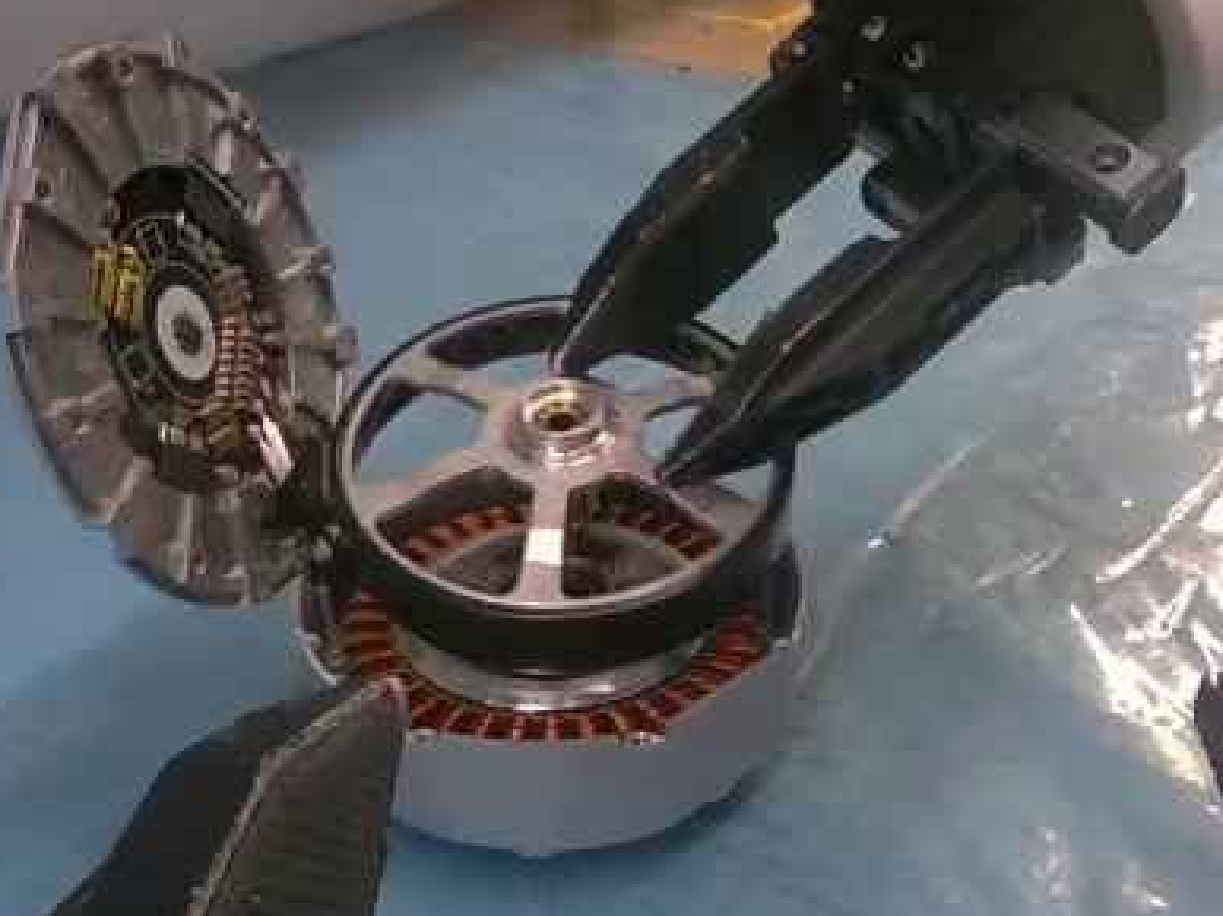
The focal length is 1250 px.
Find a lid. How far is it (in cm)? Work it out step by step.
Location: (182, 347)
Edge pixels: (80, 48), (264, 598)
Size in pixels = √((264 - 80)² + (598 - 48)²) = 580 px
Actual size ≈ 8.9 cm
Depth = focal length · actual size / size in pixels = 1250 · 8.9 / 580 = 19.2 cm
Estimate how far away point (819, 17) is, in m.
0.215
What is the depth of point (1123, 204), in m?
0.183
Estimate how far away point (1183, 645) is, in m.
0.264
